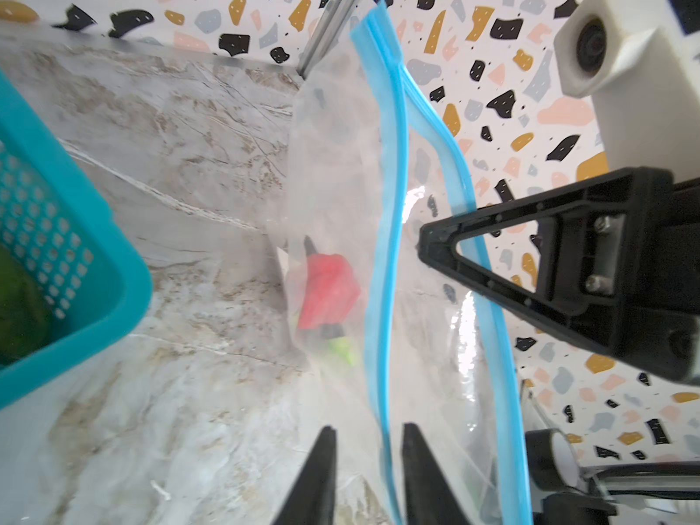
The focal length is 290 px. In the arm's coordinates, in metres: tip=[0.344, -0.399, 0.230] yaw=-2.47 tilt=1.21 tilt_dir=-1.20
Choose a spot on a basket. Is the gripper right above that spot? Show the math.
Basket: at (19, 183)
Where the gripper would land: (194, 487)
Error right in the picture ≈ -0.156 m
Error up in the picture ≈ 0.130 m
Picture right, in the arm's axes = (cos(yaw), sin(yaw)) = (cos(-2.47), sin(-2.47)) = (-0.783, -0.622)
Picture up, in the arm's axes = (-sin(yaw), cos(yaw)) = (0.622, -0.783)
Move = error right * picture right + error up * picture up = -0.156 * (-0.783, -0.622) + 0.130 * (0.622, -0.783) = (0.203, -0.005) m
Target = tip + move = (0.344, -0.399) + (0.203, -0.005) = (0.547, -0.404) m
Distance to move = sqrt(0.203^2 + (-0.005)^2) = 0.203 m
Lined up (within 0.02 m)? 0.203 >= 0.02, so no
